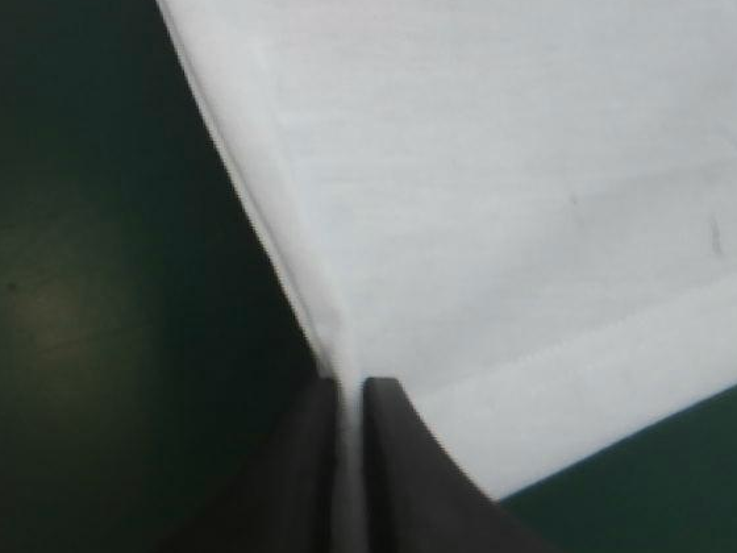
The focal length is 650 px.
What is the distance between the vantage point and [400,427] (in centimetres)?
9.7

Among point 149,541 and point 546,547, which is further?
point 149,541

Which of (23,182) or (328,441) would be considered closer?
(328,441)

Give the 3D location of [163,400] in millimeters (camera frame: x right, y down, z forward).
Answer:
(-49, 30, 156)

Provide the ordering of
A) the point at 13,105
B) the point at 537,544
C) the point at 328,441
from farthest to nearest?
the point at 13,105 > the point at 328,441 > the point at 537,544

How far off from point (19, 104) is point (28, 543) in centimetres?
10.4

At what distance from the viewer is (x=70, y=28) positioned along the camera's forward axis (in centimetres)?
14.1

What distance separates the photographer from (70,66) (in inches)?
5.60

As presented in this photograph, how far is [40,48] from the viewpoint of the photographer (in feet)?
0.463

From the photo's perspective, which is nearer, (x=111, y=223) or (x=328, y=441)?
(x=328, y=441)

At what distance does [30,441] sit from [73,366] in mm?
21

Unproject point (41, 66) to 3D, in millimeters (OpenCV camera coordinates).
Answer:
(-73, -47, 142)

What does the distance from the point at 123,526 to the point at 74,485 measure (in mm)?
15

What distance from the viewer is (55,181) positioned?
0.146m

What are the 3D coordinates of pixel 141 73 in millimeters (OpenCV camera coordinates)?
(-51, -46, 144)

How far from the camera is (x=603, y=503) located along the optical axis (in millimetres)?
173

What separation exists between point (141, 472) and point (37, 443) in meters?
0.025

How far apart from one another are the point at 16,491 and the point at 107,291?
0.175 feet

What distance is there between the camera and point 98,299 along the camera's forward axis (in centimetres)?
15.1

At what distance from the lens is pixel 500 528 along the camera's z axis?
0.240 feet

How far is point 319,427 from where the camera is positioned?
97 millimetres

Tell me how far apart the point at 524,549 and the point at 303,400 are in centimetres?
4.5

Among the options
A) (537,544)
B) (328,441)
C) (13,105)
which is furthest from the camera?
(13,105)
